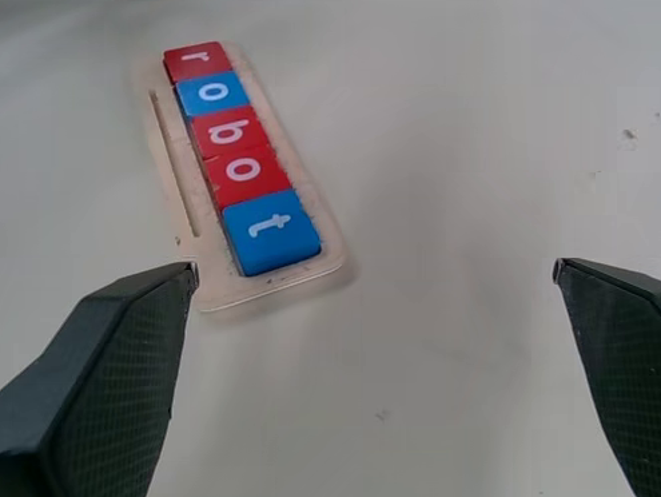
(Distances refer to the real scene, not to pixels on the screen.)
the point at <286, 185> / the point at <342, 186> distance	3 cm
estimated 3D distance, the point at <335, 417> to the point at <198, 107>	15 cm
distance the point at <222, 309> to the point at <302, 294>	3 cm
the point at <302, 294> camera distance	20 cm
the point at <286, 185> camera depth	22 cm
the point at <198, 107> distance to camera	25 cm
